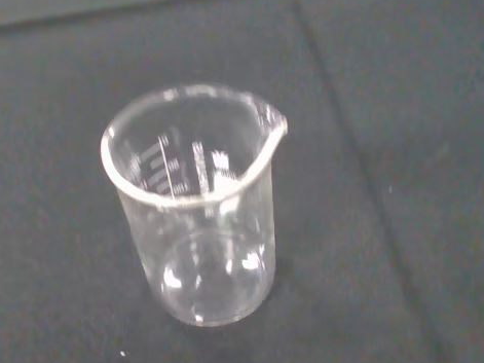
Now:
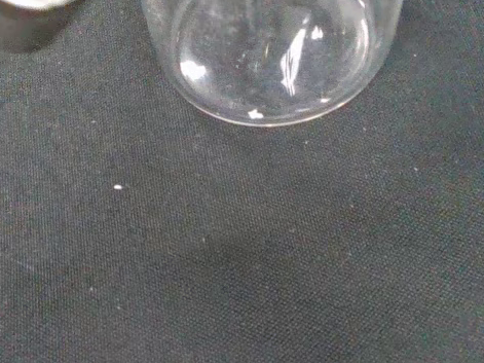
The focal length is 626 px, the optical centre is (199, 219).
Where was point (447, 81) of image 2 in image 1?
[301, 305]
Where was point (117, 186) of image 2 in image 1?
[122, 353]
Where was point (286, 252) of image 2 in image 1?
out of view
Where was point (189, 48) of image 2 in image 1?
[163, 285]
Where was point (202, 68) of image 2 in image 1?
[170, 294]
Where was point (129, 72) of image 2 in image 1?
[135, 289]
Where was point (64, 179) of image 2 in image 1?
[94, 348]
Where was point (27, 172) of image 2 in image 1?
[75, 343]
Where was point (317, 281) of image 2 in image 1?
out of view
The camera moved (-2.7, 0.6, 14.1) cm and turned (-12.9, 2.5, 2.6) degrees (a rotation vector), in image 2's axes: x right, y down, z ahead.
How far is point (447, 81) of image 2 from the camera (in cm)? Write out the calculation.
Match in image 1: (301, 305)
Lens distortion: small
Corrected for the turn = (301, 305) rotated by (12.9, -2.5, -2.6) degrees = (273, 159)
Shift in x = 273 - 447 = -174 px
Pixels from centre = 273 - 199 = 74 px
Depth = (focal length * move right - pixels from centre * move ahead) / shift = (626 * (-2.7) - 74 * 14.1) / (-174) = (-1690.2 - 1043.4) / (-174) = -2733.6 / (-174) = 15.7 cm
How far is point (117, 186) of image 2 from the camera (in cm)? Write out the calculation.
Match in image 1: (122, 353)
Lens distortion: small
Corrected for the turn = (122, 353) rotated by (12.9, -2.5, -2.6) degrees = (99, 214)
Shift in y = 214 - 186 = 28 px
Pixels from centre = 214 - 219 = -5 px
Depth = (focal length * move down - pixels from centre * move ahead) / shift = (626 * 0.6 - (-5) * 14.1) / 28 = (375.6 - (-70.5)) / 28 = 446.1 / 28 = 15.9 cm
